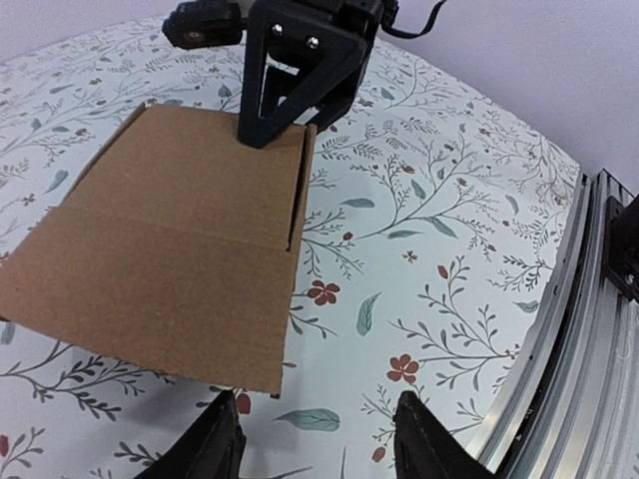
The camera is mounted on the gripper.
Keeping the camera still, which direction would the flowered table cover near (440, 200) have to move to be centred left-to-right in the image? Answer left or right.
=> left
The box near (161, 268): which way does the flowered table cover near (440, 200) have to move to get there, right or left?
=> left
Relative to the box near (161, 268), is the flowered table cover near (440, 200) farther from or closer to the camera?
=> farther
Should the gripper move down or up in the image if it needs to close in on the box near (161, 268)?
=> up
